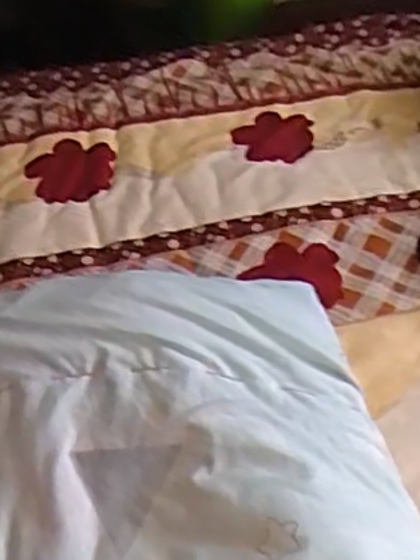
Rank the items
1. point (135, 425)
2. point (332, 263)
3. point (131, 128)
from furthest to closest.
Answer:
point (131, 128), point (332, 263), point (135, 425)

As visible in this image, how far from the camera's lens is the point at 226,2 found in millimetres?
1330

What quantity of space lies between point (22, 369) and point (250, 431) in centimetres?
19.4

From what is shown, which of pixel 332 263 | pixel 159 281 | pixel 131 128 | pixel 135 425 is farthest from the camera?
pixel 131 128

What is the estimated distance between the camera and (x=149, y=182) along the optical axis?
992 mm

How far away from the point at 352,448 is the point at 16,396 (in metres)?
0.285

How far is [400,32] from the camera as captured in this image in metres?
1.300

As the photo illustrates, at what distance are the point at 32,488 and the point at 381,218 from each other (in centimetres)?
56.8

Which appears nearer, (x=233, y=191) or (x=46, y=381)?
(x=46, y=381)

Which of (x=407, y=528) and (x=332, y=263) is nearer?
(x=407, y=528)

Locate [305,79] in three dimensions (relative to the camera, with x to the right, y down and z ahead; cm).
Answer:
(13.4, -28.3, 115.9)

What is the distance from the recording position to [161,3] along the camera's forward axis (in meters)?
1.442

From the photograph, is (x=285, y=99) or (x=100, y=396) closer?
(x=100, y=396)

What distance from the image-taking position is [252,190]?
101.5 cm

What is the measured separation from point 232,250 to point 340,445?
32.3 centimetres

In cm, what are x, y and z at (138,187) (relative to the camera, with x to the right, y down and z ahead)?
(-8.7, -11.2, 99.0)

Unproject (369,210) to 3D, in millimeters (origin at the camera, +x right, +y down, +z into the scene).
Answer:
(195, -85, 1015)

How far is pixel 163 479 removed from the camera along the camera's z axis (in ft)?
2.100

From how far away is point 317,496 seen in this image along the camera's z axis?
624mm

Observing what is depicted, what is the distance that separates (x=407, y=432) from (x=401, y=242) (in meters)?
0.257

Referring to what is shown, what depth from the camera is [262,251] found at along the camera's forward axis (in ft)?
3.151

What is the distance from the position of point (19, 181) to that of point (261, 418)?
46.8 centimetres

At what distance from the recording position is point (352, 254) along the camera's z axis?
97.0cm
